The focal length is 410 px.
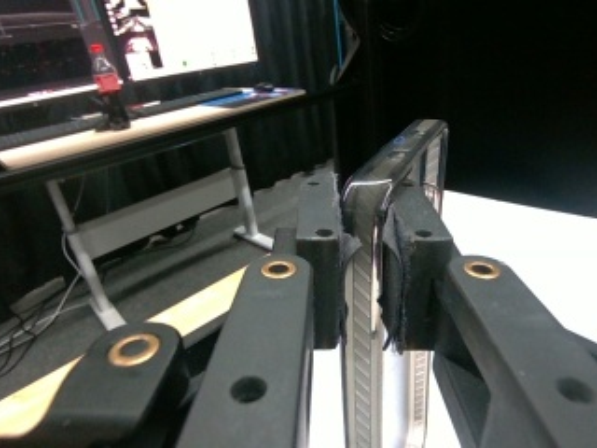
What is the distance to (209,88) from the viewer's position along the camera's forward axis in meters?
2.104

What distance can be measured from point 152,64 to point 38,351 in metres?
1.163

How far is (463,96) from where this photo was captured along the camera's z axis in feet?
4.273

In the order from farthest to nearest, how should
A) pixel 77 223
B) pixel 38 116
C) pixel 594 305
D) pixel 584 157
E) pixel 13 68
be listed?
pixel 77 223 → pixel 38 116 → pixel 13 68 → pixel 584 157 → pixel 594 305

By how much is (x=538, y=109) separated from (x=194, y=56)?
1.295 metres

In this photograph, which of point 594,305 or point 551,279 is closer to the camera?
point 594,305

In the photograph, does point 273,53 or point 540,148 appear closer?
point 540,148

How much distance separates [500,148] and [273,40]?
1.564 m

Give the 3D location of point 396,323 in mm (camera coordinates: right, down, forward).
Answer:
(22, 22, 87)

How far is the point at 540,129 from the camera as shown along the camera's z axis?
1.116 metres

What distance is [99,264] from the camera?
2.022 meters

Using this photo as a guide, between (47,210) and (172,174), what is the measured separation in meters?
0.559

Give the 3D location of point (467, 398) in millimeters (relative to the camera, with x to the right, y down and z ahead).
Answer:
(30, 31, 70)

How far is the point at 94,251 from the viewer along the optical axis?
1.651m

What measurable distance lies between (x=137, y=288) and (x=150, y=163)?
60.3 centimetres

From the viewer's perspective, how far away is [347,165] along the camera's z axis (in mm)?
1645

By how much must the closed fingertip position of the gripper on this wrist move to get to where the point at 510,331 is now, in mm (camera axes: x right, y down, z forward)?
(12, 9, -54)

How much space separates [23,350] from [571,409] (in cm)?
193.1

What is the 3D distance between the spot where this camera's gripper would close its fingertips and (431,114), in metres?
1.471

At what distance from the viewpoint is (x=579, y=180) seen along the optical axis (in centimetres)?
106.1

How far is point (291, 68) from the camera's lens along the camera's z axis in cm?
245.7

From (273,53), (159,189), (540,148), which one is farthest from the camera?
(273,53)

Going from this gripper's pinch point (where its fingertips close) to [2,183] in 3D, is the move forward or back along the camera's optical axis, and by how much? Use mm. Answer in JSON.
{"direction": "forward", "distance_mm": 809}

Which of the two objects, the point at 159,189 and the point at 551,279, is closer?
the point at 551,279

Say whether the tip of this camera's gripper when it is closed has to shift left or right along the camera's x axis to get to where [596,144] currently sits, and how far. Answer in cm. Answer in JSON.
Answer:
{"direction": "right", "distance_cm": 76.3}

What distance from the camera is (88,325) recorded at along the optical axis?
1663 mm

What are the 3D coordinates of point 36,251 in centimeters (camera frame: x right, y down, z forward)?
(-114.9, 11.9, 185.6)
